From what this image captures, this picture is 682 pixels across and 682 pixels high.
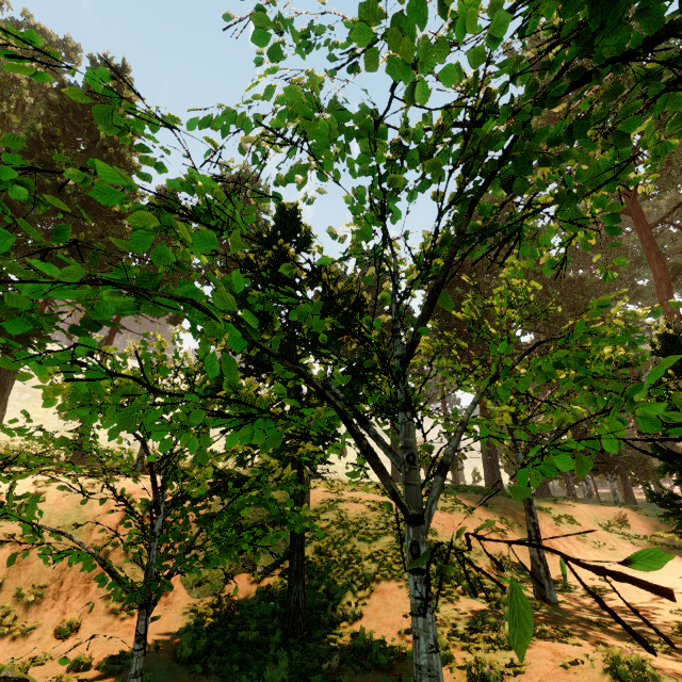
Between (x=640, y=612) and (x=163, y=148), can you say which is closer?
(x=163, y=148)

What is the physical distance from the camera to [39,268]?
3.90 ft

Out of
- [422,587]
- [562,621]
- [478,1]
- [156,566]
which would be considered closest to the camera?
[478,1]

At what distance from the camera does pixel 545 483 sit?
3108 centimetres

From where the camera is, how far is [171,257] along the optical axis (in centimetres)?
208

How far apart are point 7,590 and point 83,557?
1118cm

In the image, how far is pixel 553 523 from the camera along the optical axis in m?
19.1

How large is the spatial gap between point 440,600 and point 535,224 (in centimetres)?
1062

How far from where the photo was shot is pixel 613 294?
11867 millimetres

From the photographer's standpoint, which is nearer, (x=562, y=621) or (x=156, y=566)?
(x=156, y=566)

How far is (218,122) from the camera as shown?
3.88 metres

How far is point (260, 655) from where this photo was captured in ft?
26.3

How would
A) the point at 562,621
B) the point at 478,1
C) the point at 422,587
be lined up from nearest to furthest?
the point at 478,1, the point at 422,587, the point at 562,621

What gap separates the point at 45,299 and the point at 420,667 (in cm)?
3001

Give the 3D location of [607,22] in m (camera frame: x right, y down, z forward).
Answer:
(1.52, -1.81, 1.94)

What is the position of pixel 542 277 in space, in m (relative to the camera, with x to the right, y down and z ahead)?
(20.93, -6.57, 35.34)

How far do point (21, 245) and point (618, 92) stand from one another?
101ft

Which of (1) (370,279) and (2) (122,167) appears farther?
(2) (122,167)

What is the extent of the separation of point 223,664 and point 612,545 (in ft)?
66.5

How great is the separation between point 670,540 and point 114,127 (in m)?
28.2

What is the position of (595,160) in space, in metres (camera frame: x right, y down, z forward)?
(3.32, -2.36, 4.45)

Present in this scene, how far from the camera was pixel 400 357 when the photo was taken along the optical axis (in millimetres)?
3477

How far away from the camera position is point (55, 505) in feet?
39.3
